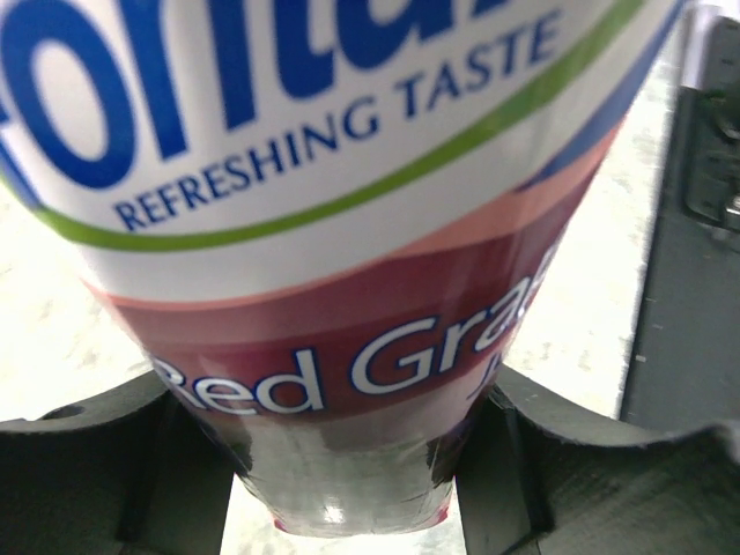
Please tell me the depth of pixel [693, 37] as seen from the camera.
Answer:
0.385 metres
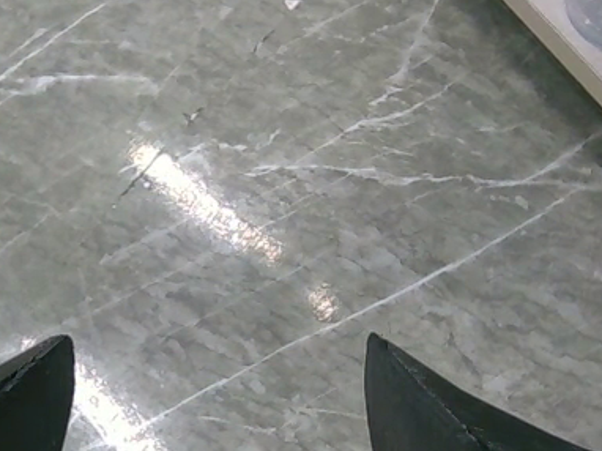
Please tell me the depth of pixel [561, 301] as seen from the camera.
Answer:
0.354 metres
